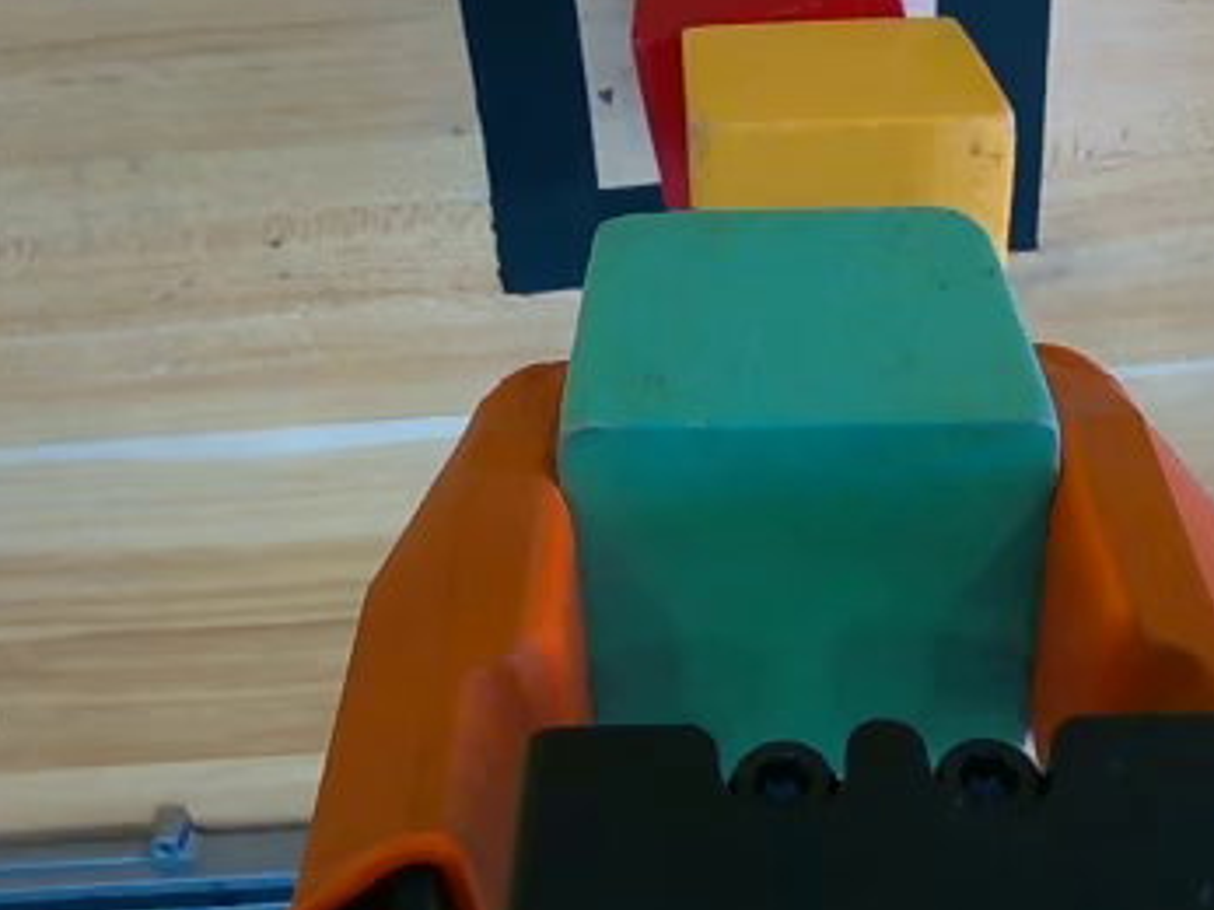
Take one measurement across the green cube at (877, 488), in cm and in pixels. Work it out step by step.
True size ≈ 4.0 cm
Opposite edges: (565, 488), (1051, 488)
Size in the image = 1051 - 565 = 486 px
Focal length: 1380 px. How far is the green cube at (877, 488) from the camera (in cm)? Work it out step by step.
Distance = focal length × true size / size in the image = 1380 × 4.0 / 486 = 11.4 cm
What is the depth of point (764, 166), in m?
0.160
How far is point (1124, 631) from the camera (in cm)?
10.0
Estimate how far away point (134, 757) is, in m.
0.325
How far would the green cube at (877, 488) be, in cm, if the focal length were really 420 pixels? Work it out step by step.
Distance = focal length × true size / size in the image = 420 × 4.0 / 486 = 3.5 cm
